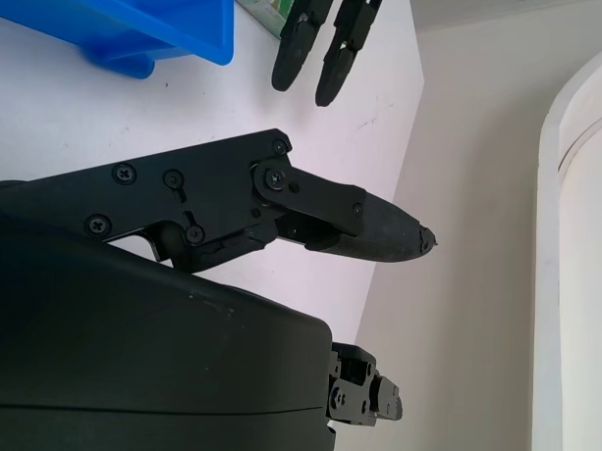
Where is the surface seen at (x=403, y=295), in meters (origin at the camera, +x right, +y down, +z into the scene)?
(0.226, 0.155, 0.853)

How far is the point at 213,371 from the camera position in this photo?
0.068 metres

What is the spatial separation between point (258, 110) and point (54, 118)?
18.2 centimetres

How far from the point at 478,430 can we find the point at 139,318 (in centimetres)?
79.5

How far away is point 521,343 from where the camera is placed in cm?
72.2

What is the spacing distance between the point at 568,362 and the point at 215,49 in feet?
2.688

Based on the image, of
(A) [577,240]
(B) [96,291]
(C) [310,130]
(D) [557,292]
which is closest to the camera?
(B) [96,291]

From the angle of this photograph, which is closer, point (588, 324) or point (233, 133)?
point (233, 133)

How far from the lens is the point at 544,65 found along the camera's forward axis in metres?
1.015

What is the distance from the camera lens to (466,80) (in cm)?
108.9

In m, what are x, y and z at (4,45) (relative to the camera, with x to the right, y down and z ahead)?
(-0.141, -0.086, 0.184)

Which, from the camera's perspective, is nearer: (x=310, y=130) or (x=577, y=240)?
(x=310, y=130)

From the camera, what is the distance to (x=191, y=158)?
0.080 metres

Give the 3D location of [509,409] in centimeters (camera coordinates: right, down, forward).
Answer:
(37.3, 33.0, 68.1)

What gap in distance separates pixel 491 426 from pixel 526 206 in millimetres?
463

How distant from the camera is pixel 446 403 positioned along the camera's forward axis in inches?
28.44

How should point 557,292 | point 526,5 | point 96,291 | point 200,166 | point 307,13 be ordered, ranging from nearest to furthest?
point 96,291 → point 200,166 → point 307,13 → point 557,292 → point 526,5

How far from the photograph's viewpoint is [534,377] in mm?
587

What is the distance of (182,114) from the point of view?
27.7 centimetres

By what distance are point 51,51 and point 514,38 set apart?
125.5 centimetres

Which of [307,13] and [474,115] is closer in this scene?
[307,13]

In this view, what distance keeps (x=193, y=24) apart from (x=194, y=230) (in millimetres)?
178

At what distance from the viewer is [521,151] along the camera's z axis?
91.4 centimetres
